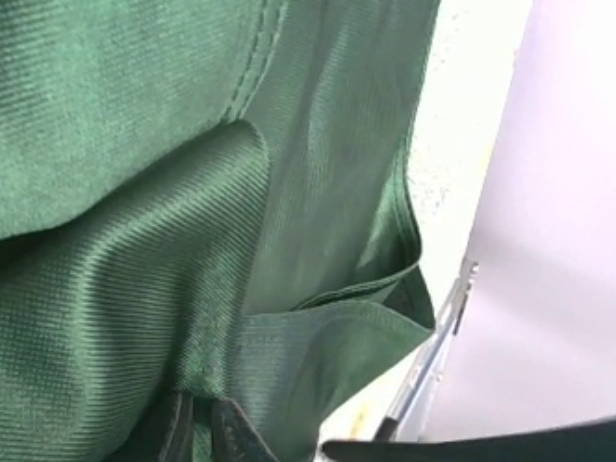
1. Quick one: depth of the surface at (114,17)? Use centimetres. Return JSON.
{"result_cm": 9.5}
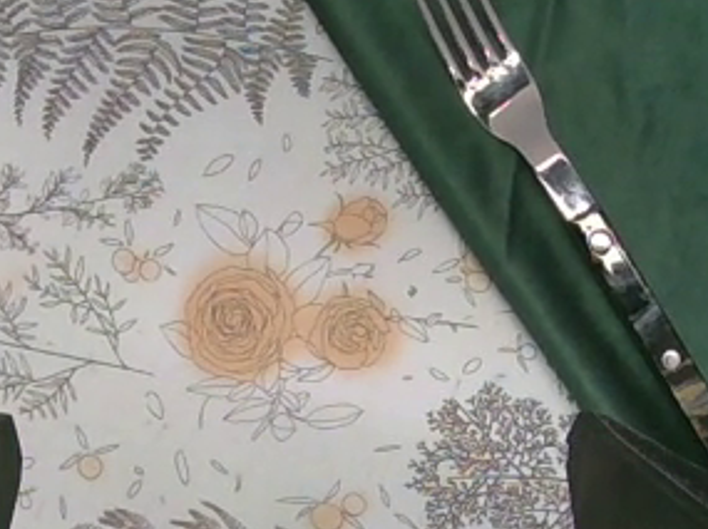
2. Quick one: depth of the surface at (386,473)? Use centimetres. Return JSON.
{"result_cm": 34.6}
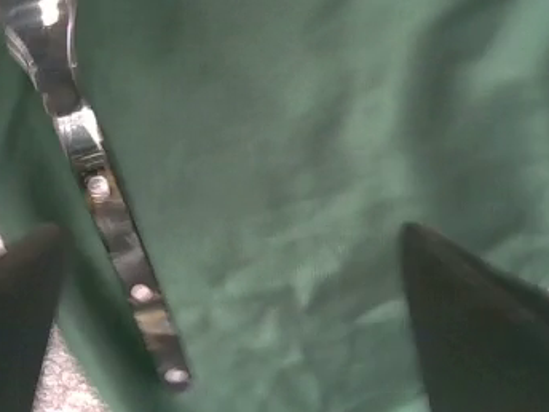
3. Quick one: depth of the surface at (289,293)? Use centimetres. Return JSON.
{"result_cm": 25.5}
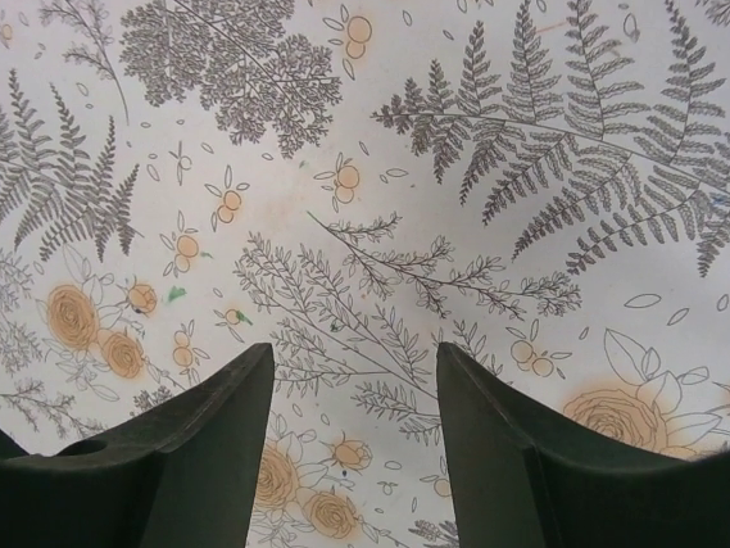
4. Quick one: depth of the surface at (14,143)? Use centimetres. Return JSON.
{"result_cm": 28.4}
